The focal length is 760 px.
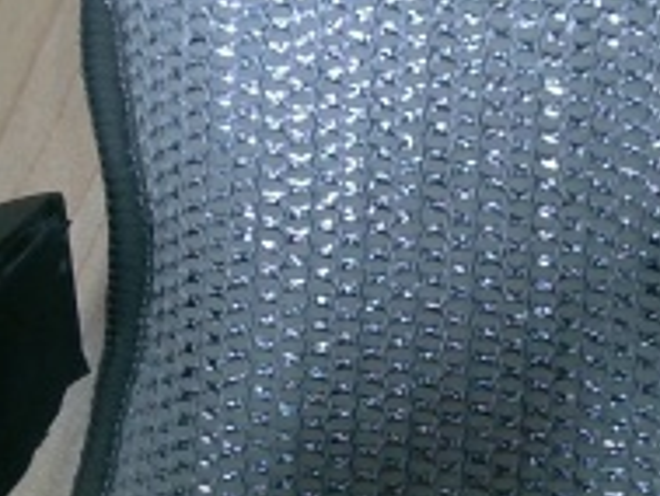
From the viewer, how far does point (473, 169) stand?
84mm

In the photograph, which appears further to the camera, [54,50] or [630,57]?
[54,50]

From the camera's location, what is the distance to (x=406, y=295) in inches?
3.41

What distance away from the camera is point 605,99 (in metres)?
0.093

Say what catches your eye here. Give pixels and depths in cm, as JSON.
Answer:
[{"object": "insole", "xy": [438, 162], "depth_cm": 8.2}]

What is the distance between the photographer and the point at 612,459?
0.098m

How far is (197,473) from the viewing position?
98 mm

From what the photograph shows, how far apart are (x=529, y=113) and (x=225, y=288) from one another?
4.3 cm

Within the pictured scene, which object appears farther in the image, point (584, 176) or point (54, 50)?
point (54, 50)

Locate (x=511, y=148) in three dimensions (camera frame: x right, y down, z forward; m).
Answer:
(0.022, -0.012, 0.092)

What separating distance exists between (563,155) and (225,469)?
0.190ft

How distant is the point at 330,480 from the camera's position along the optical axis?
0.323ft

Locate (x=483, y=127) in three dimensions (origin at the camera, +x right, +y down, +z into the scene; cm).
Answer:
(1.7, -1.4, 8.5)

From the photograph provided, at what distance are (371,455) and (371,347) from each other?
16mm

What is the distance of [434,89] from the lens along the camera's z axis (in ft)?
0.278

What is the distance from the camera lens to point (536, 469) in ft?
0.322

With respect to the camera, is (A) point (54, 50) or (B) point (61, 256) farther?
(A) point (54, 50)

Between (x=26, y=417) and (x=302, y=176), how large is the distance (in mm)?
38
